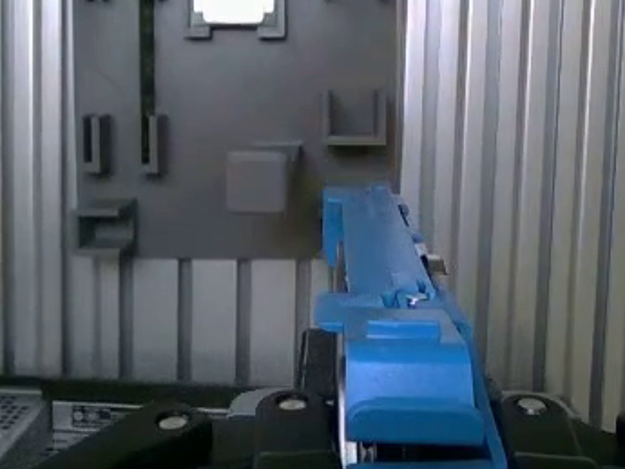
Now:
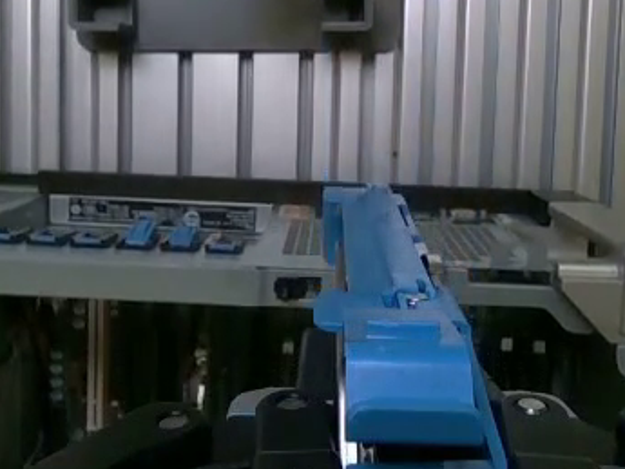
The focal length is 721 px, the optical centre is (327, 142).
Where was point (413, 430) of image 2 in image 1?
moved
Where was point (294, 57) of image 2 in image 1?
[291, 262]
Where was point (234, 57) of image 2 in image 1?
[232, 262]
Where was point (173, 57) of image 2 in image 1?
[172, 261]
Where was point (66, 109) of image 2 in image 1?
[69, 315]
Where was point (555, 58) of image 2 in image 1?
[548, 264]
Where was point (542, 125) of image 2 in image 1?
[536, 329]
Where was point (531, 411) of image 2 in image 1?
on the gripper
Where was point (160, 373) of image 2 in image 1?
out of view
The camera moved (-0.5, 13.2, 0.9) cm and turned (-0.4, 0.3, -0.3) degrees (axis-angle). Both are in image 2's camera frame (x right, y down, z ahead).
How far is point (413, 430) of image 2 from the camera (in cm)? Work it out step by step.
In image 1: it moved, so can't triangulate
Depth ≈ 10.3 cm
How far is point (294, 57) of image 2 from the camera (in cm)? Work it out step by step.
In image 1: (291, 262)
Lens distortion: small
Corrected for the turn = (291, 262) rotated by (0.4, -0.3, 0.3) degrees = (287, 257)
Parallax in y = 257 − 57 = 200 px
Pixels from centre = 257 − 142 = 115 px
Depth = (focal length × move down − pixels from centre × move ahead) ÷ parallax = (721 × 13.2 − 115 × 0.9) ÷ 200 = (9517.2 − 103.5) ÷ 200 = 9413.7 ÷ 200 = 47.1 cm
